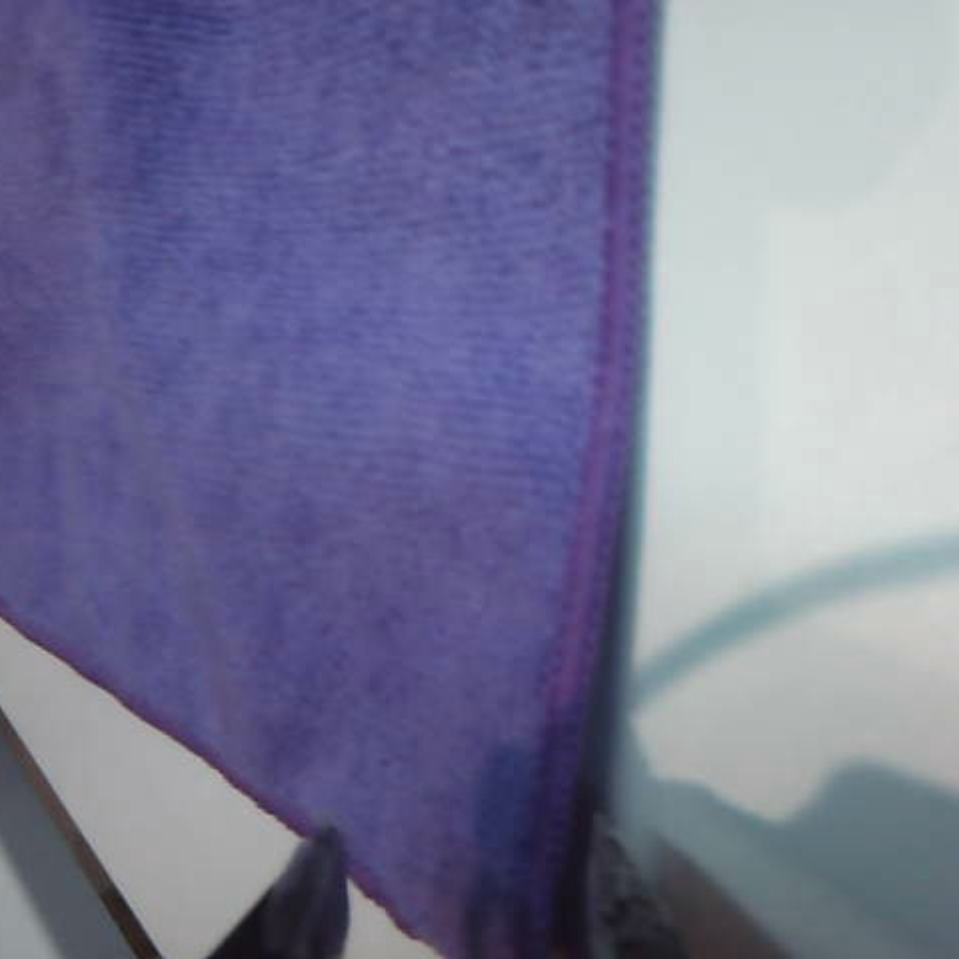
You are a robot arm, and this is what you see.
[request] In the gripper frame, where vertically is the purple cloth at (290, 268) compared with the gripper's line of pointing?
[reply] Up: 3.2 centimetres
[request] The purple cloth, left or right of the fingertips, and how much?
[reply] Left: 3.7 centimetres
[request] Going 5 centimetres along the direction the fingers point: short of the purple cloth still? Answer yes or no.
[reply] Yes
